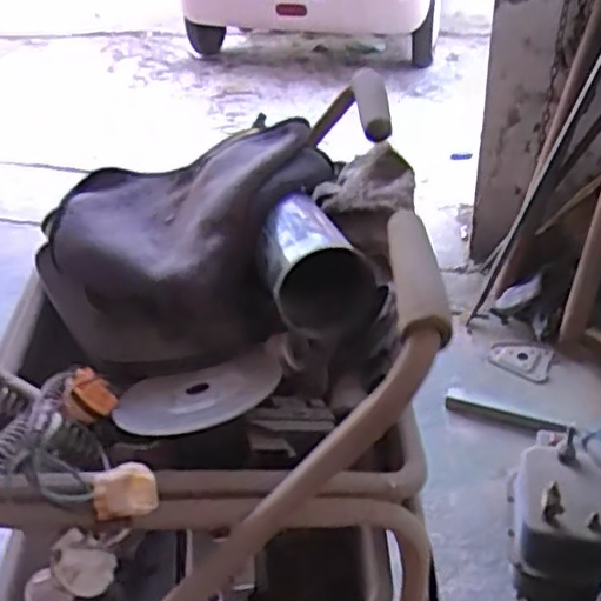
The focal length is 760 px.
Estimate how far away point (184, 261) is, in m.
0.51
